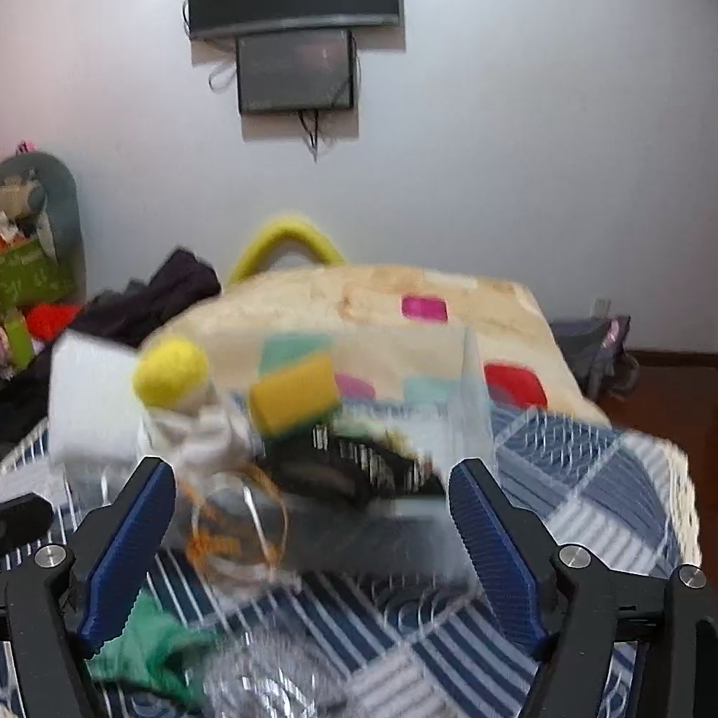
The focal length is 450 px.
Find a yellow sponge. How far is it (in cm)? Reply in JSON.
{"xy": [299, 395], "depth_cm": 21.4}
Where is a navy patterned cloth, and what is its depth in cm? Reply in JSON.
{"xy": [420, 650], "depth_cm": 19.0}
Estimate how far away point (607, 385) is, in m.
1.459
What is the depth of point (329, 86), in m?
1.287
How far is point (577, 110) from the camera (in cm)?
122.7
